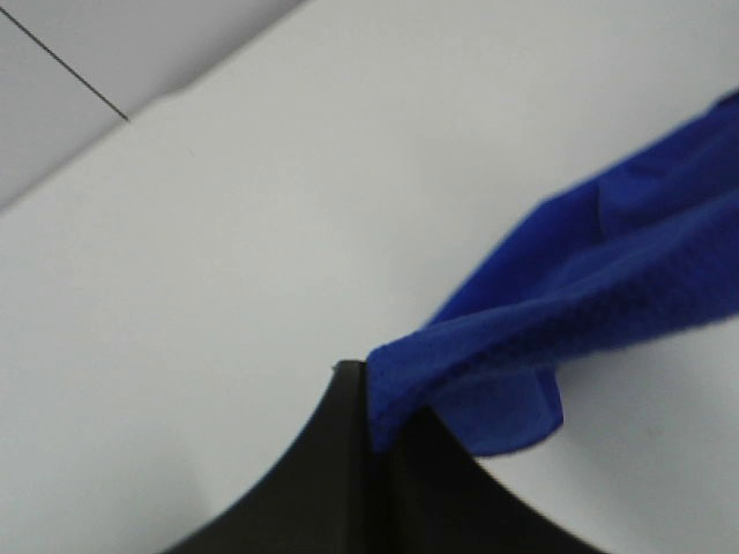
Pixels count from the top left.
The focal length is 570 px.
> Tell me the distance from the viewpoint to the point at <707, 487>.
[A] 230 mm
[B] 150 mm
[C] 98 mm
[D] 354 mm
[D] 354 mm
> What's the camera depth reading for the point at <236, 185>?
[A] 656 mm
[B] 222 mm
[C] 457 mm
[D] 318 mm
[A] 656 mm
> Given the point at <338, 95> and the point at <555, 112>, return the one farther from the camera.
[A] the point at <555, 112>
[B] the point at <338, 95>
[B] the point at <338, 95>
> Estimate how far from the lens the point at <351, 484> is.
[A] 74 mm
[B] 557 mm
[C] 284 mm
[D] 145 mm
[A] 74 mm
